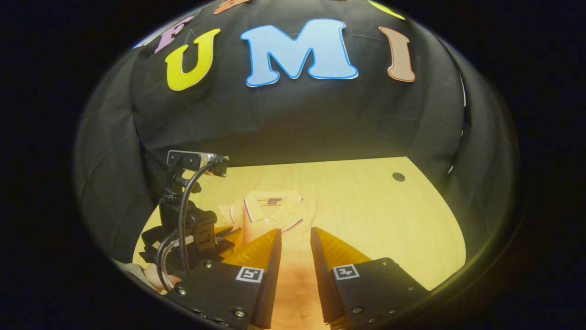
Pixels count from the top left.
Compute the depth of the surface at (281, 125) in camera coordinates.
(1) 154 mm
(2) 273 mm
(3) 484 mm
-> 3
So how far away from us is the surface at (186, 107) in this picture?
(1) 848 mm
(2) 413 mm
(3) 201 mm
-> 2
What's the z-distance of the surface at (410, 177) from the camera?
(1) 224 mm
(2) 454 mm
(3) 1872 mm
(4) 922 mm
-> 2
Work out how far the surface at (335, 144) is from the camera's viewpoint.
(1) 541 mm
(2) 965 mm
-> 1
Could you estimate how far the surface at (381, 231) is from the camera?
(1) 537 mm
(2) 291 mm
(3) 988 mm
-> 2
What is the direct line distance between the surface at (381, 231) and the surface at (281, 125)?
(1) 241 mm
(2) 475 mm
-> 2
